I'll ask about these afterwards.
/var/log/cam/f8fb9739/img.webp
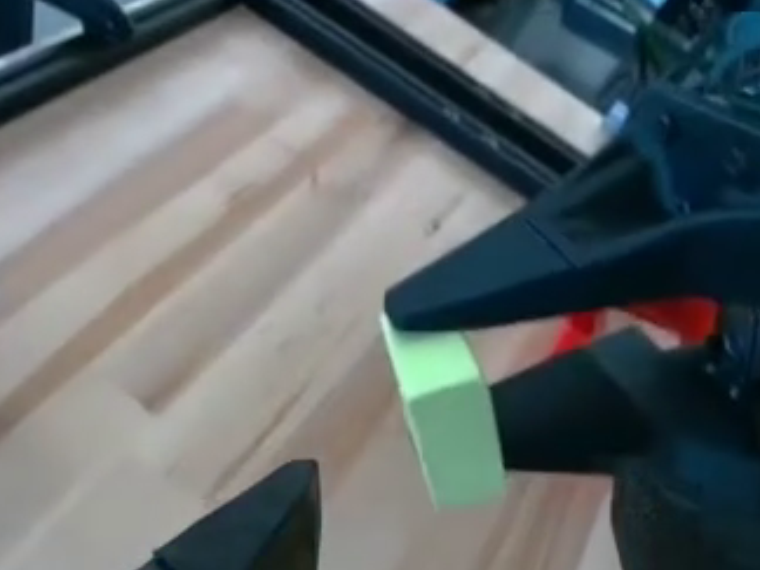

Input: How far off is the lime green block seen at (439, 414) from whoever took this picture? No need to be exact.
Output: It's roughly 14 centimetres from the lens.
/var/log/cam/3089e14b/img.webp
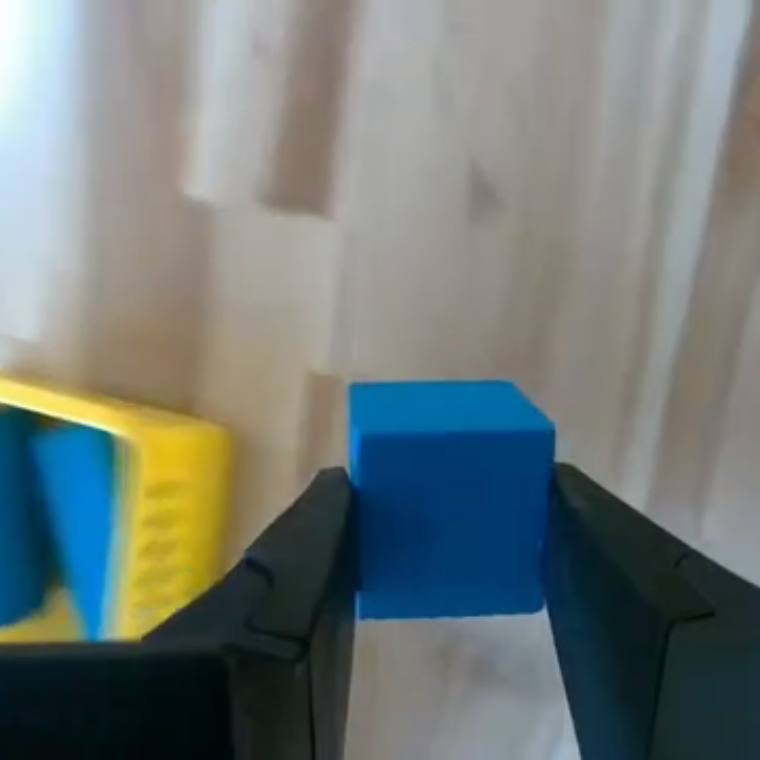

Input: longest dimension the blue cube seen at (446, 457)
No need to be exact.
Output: Best guess, 4 centimetres.
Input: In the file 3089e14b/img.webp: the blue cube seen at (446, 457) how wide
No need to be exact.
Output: I'd put it at 3 centimetres.
